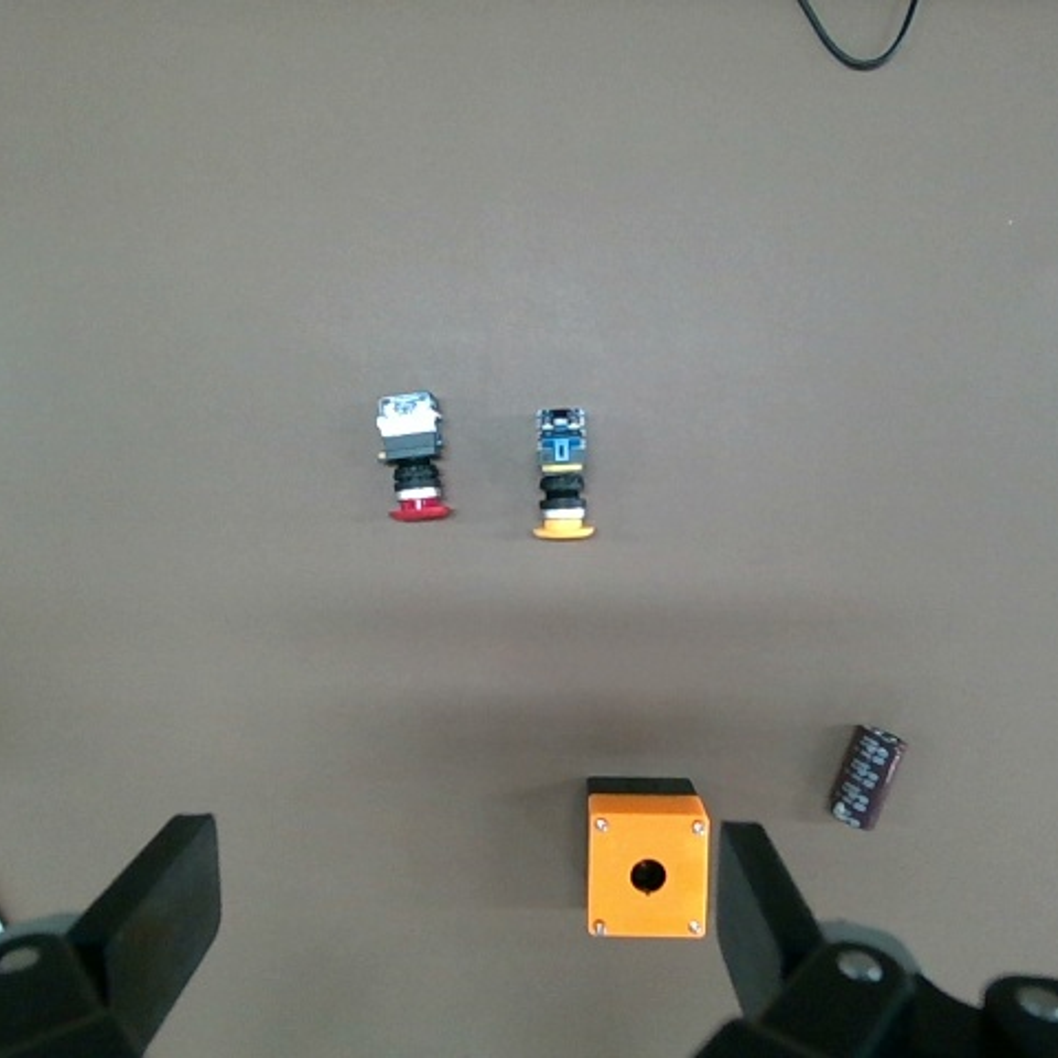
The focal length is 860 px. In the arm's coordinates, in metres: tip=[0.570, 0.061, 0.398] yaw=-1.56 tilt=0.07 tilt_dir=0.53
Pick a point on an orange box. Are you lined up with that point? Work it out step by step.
Orange box: pixel (649, 860)
Where the gripper would land: (533, 590)
Offset right in the image ≈ 0.070 m
Offset up in the image ≈ -0.162 m
Image right, in the arm's axes = (cos(yaw), sin(yaw)) = (cos(-1.56), sin(-1.56)) = (0.011, -1.000)
Image up, in the arm's axes = (-sin(yaw), cos(yaw)) = (1.000, 0.011)
Move = offset right × image right + offset up × image up = 0.070 × (0.011, -1.000) + (-0.162) × (1.000, 0.011) = (-0.161, -0.072) m
Target = tip + move = (0.570, 0.061) + (-0.161, -0.072) = (0.409, -0.011) m
Length of the move = √((-0.161)² + (-0.072)²) = 0.176 m
Lined up (within 0.02 m)? 0.176 ≥ 0.02, so no
